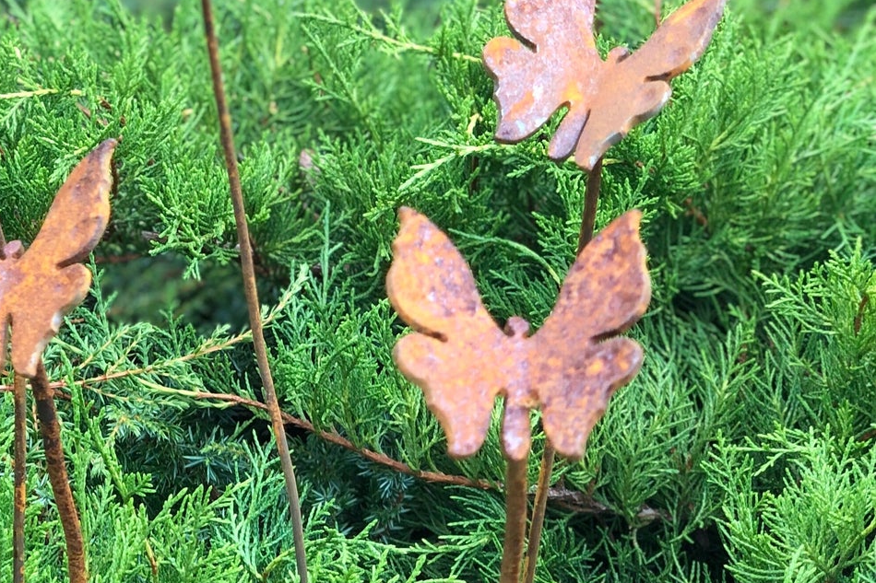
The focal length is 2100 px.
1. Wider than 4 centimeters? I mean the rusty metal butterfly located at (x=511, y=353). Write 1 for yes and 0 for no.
1
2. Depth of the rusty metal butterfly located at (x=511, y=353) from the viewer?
75.4 centimeters.
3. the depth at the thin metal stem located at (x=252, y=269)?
85.9 centimeters.
